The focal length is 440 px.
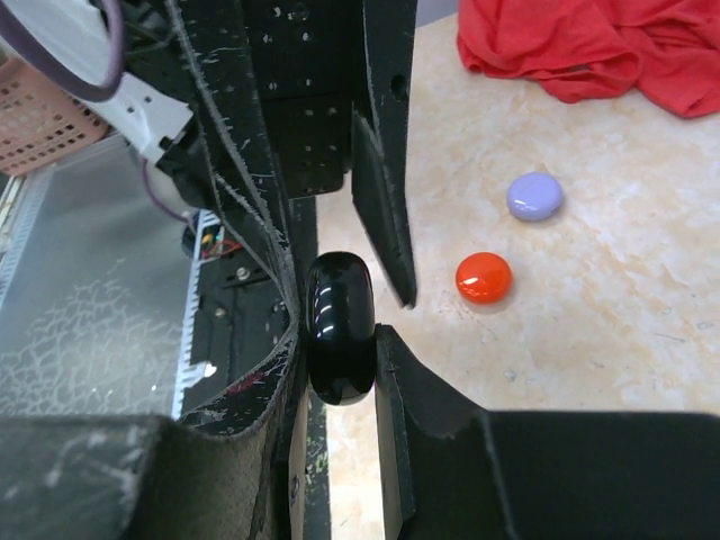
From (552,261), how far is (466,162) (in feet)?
0.497

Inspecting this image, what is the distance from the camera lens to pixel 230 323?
477 millimetres

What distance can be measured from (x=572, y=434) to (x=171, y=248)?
1.973 feet

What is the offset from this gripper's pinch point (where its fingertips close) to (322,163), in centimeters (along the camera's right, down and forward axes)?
(-1.3, -7.0, 5.2)

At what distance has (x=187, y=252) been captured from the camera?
55.9 cm

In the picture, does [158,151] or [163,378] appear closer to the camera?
[158,151]

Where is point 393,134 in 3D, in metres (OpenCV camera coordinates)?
(0.012, -0.050, 0.157)

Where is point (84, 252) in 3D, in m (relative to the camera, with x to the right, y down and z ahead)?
(-0.398, -0.031, 0.633)

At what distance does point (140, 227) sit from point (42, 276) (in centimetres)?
17.4

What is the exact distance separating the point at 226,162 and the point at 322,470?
29.3cm

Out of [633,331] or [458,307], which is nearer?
[633,331]

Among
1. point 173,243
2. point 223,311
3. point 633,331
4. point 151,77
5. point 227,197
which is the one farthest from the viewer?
point 173,243

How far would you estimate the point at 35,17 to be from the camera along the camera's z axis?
33.6cm

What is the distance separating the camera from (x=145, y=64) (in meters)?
0.263

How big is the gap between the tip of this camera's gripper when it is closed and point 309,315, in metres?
0.025

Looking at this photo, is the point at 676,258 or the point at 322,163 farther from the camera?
the point at 676,258

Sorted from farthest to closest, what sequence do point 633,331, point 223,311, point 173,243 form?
point 173,243 > point 223,311 > point 633,331

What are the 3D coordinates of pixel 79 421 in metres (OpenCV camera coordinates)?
(-0.022, 0.011, 0.034)

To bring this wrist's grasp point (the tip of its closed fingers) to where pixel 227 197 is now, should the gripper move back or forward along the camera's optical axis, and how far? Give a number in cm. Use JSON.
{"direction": "forward", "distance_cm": 3.9}

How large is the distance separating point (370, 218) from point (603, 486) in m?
0.149

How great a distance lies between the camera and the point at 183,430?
39 mm

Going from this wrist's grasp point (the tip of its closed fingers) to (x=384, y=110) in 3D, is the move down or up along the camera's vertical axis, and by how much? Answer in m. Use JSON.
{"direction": "up", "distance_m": 0.077}

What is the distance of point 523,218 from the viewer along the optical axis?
0.411 metres

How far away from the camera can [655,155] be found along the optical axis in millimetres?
405

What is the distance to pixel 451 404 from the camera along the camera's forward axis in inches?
3.23

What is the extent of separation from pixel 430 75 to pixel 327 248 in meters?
0.270

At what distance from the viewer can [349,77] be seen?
0.170 meters
